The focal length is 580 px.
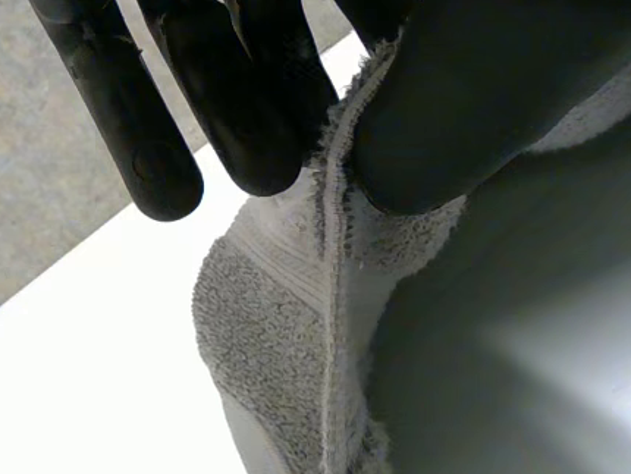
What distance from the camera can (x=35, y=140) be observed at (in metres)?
0.664

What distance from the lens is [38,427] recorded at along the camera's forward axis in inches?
18.29

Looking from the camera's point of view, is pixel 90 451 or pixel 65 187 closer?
pixel 90 451

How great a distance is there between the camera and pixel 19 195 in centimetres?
67.5

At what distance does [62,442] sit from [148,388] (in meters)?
0.073

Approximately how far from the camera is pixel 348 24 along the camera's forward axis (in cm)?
76.0

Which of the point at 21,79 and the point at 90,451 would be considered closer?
the point at 90,451

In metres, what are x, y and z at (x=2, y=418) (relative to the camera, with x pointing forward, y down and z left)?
(0.494, 0.151, 0.260)

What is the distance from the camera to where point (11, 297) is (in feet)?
2.293

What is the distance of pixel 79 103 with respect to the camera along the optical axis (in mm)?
669

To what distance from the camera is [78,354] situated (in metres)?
0.519

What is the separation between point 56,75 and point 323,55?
327mm

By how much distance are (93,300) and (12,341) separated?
0.325ft

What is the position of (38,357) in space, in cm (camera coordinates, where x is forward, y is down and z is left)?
(54.4, 11.0, 25.5)

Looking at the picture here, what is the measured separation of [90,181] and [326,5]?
0.375 metres

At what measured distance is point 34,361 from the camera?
54.1cm
